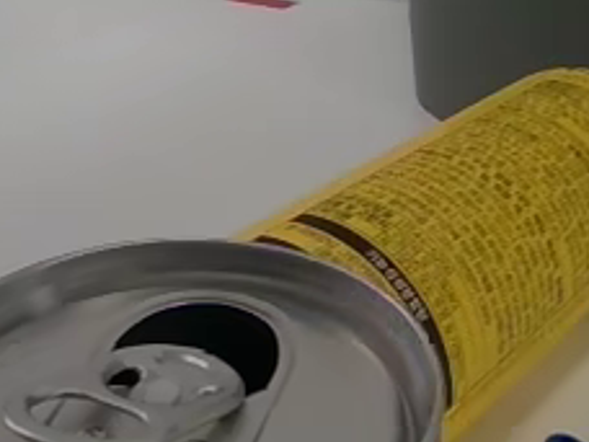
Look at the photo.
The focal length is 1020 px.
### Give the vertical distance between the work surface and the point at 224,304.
approximately 10.3 cm

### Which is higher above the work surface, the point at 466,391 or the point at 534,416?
the point at 466,391

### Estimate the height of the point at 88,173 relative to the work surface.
approximately 0.0 cm

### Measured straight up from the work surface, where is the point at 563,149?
approximately 5.9 cm

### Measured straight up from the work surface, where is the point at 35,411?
approximately 10.2 cm

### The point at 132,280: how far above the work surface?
approximately 10.3 cm

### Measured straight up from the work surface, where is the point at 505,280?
approximately 4.8 cm

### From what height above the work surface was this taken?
approximately 16.0 cm

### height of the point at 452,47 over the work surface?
approximately 3.4 cm

